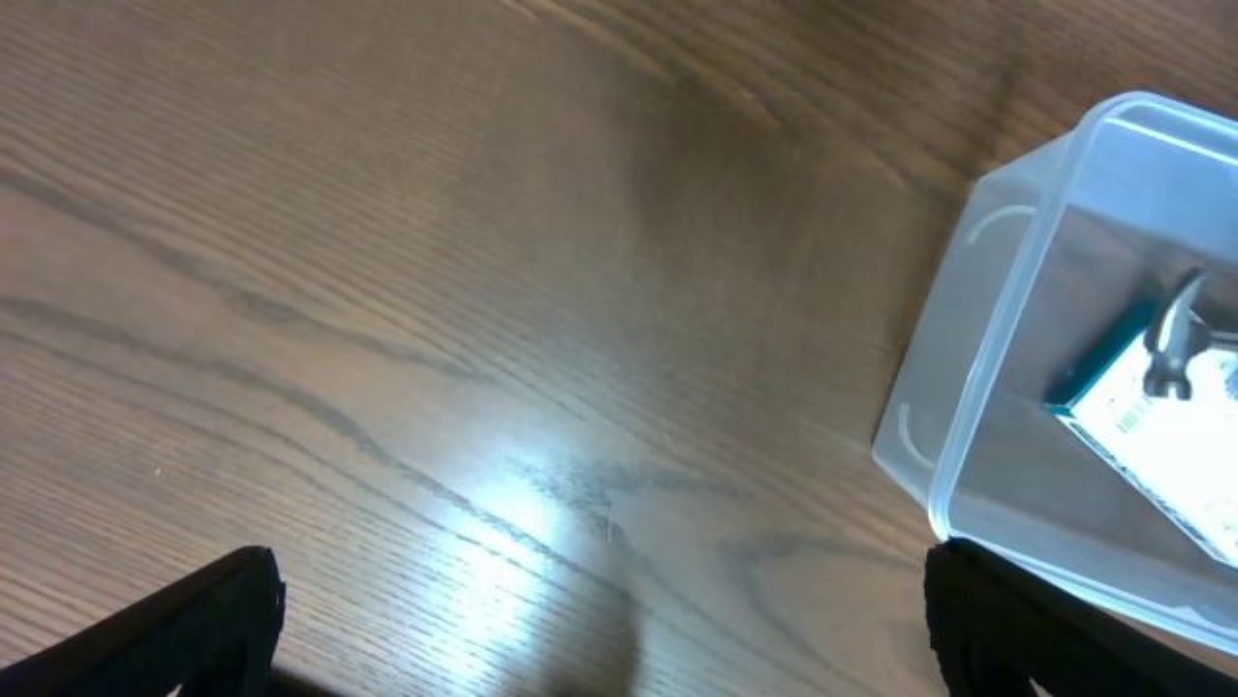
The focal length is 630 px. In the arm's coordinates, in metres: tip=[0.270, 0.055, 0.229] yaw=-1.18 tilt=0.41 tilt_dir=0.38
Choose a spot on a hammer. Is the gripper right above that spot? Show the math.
Hammer: at (1180, 337)
Spot straight below the gripper: (620, 390)
Gap right in the picture ≈ 0.269 m
Gap up in the picture ≈ 0.031 m
Picture right, in the arm's axes = (cos(yaw), sin(yaw)) = (cos(-1.18), sin(-1.18)) = (0.381, -0.925)
Picture up, in the arm's axes = (-sin(yaw), cos(yaw)) = (0.925, 0.381)
Move = gap right × picture right + gap up × picture up = 0.269 × (0.381, -0.925) + 0.031 × (0.925, 0.381) = (0.131, -0.237) m
New position = tip + move = (0.270, 0.055) + (0.131, -0.237) = (0.401, -0.182) m
Distance to move = √(0.131² + (-0.237)²) = 0.271 m
Lined up (within 0.02 m)? 0.271 ≥ 0.02, so no
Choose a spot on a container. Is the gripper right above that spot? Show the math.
Container: at (1103, 213)
Spot straight below the gripper: (620, 390)
Gap right in the picture ≈ 0.251 m
Gap up in the picture ≈ 0.095 m
Picture right, in the arm's axes = (cos(yaw), sin(yaw)) = (cos(-1.18), sin(-1.18)) = (0.381, -0.925)
Picture up, in the arm's axes = (-sin(yaw), cos(yaw)) = (0.925, 0.381)
Move = gap right × picture right + gap up × picture up = 0.251 × (0.381, -0.925) + 0.095 × (0.925, 0.381) = (0.184, -0.196) m
New position = tip + move = (0.270, 0.055) + (0.184, -0.196) = (0.454, -0.141) m
Distance to move = √(0.184² + (-0.196)²) = 0.269 m
Lined up (within 0.02 m)? 0.269 ≥ 0.02, so no
